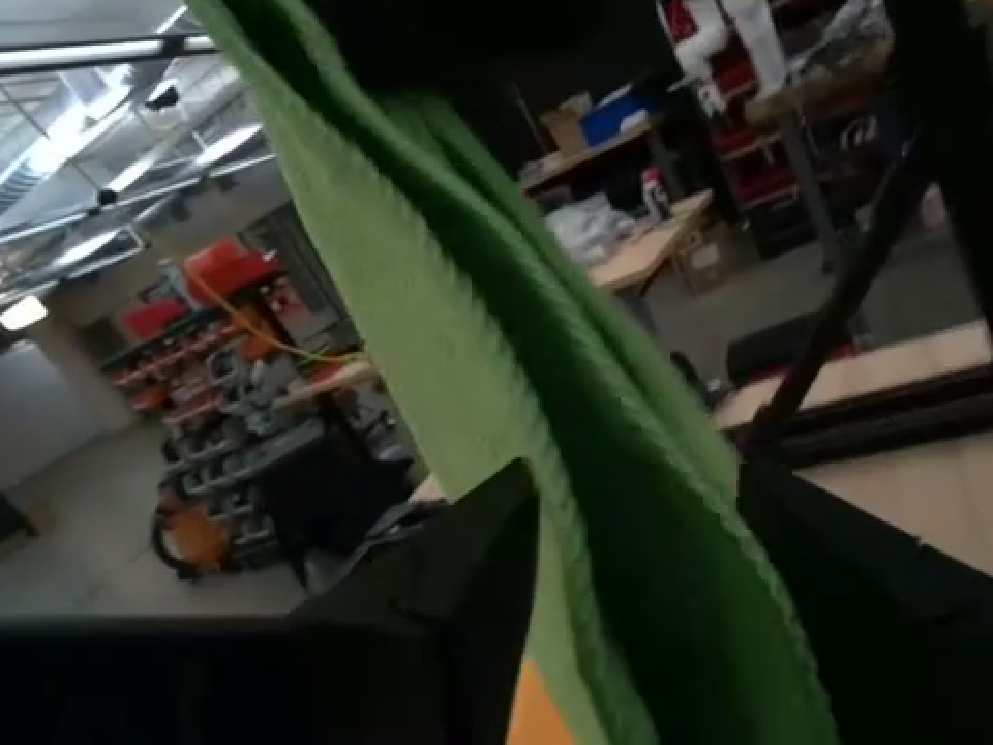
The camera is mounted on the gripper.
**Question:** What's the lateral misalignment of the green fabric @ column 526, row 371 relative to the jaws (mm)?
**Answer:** left: 21

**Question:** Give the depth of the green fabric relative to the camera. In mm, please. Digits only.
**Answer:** 111

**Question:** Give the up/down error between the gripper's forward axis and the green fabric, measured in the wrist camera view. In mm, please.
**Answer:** up: 18

